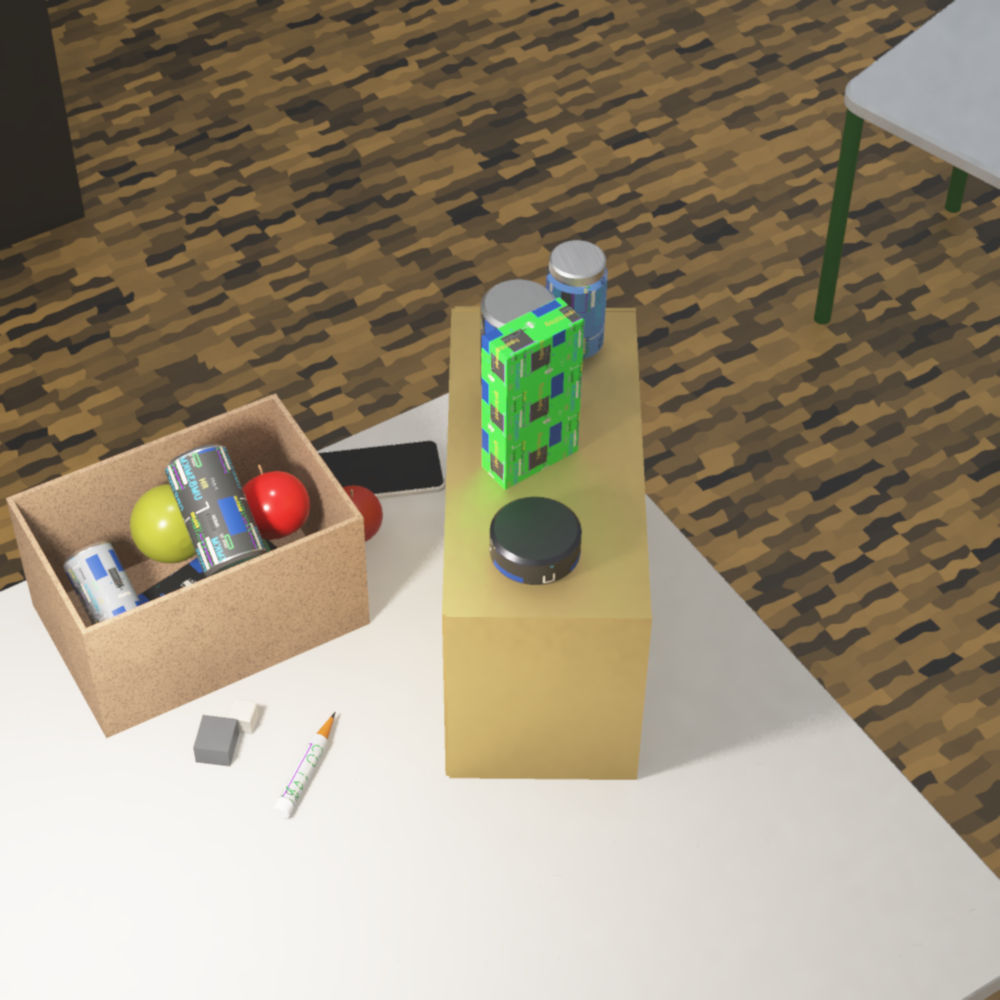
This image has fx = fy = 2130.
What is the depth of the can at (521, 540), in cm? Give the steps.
Physical size ~ 8.3 cm
Edges: (489, 540), (580, 540)
Size in pixels = 580 - 489 = 91 px
Depth = focal length * physical size / size in pixels = 2130 * 8.3 / 91 = 194.3 cm
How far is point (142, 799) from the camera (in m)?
2.103
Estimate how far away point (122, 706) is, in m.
2.130
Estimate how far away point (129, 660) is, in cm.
208.7
